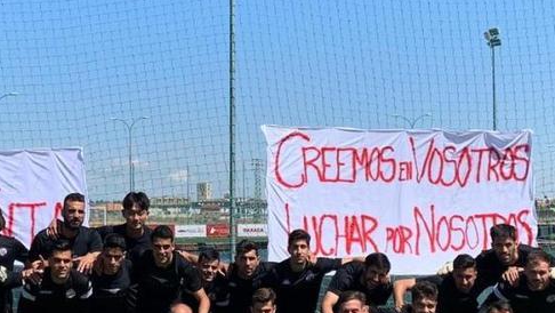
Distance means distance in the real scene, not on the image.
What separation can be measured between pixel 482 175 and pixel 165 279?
4.36 m

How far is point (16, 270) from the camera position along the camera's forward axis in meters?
6.32

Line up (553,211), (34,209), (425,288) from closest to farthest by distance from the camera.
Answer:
(425,288), (34,209), (553,211)

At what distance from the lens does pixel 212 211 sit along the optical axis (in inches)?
371

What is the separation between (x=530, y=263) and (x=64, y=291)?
3.69m

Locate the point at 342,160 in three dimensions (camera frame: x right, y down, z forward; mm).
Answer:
(702, 47, 8822)

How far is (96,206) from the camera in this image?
8.87m

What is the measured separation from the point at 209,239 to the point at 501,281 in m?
15.0

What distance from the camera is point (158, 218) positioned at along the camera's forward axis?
9.70 m

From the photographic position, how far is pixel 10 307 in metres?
6.26

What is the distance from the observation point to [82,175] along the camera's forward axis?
8576 mm

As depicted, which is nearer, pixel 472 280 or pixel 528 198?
pixel 472 280

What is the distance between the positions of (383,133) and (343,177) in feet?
2.32

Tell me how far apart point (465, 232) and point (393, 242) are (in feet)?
2.79

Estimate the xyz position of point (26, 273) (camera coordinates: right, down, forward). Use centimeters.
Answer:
(-194, 90, 597)

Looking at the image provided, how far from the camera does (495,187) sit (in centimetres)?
923

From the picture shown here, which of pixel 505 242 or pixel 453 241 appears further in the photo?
pixel 453 241

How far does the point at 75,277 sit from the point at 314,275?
205 centimetres

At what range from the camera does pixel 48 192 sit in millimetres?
8459

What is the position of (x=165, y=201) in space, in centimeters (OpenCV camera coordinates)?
(-127, 51, 888)

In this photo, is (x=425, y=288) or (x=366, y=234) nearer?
(x=425, y=288)

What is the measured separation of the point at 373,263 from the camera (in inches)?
257

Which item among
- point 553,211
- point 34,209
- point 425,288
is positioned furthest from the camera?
point 553,211
